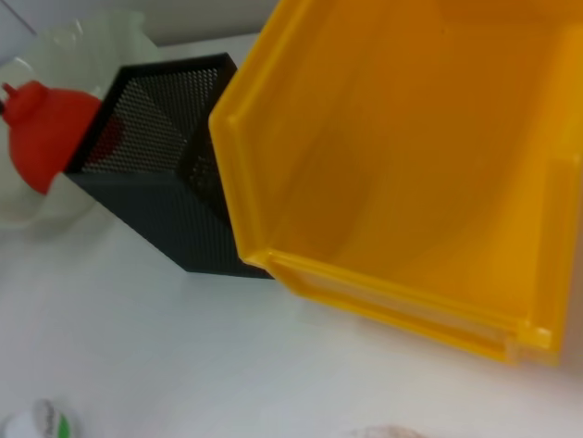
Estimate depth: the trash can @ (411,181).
about 31.9 cm

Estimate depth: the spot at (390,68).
about 32.2 cm

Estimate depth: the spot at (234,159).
about 23.1 cm

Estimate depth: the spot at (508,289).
about 26.4 cm

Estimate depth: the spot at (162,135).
about 30.0 cm

